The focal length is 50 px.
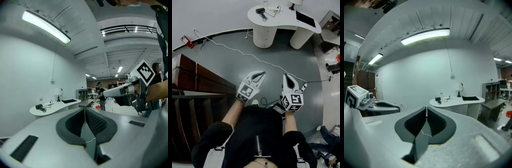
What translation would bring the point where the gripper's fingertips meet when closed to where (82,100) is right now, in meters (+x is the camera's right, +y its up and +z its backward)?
(-0.078, -0.709, -2.098)

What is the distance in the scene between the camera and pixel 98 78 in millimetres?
4847

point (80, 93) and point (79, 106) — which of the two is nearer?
point (79, 106)

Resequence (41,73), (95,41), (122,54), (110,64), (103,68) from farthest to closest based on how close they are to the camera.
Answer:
1. (103,68)
2. (110,64)
3. (122,54)
4. (95,41)
5. (41,73)

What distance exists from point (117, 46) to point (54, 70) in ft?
6.74

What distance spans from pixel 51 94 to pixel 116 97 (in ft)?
4.51

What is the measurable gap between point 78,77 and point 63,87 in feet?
2.80

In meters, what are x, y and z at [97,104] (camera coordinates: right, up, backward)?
(0.968, -1.525, -3.385)

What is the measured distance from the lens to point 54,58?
1207mm

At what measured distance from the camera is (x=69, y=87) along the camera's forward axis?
66.73 inches

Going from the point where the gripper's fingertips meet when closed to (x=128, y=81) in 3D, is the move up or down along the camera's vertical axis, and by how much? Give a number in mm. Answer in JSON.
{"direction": "up", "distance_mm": 65}

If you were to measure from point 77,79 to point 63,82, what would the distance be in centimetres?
72.8

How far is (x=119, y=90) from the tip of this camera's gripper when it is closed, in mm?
114

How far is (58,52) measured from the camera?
4.388 feet

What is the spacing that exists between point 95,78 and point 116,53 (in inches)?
124.43

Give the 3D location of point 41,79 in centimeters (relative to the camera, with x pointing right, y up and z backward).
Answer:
(-97.4, 9.7, -93.6)

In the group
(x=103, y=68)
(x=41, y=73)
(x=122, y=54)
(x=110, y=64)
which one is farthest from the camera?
(x=103, y=68)

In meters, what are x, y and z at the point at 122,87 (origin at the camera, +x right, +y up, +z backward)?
(0.121, -0.012, -0.132)

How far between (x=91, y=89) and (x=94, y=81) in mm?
946

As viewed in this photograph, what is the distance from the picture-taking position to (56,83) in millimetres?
1273

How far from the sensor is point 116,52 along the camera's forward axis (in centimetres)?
175.2

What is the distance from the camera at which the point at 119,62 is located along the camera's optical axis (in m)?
2.46

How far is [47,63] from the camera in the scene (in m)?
1.06

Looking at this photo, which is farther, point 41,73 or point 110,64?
point 110,64

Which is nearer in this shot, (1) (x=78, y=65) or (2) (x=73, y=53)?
(2) (x=73, y=53)

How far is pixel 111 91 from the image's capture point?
154 mm

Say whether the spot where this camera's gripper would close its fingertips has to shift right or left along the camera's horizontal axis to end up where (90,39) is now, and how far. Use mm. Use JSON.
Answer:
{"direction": "right", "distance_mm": 192}
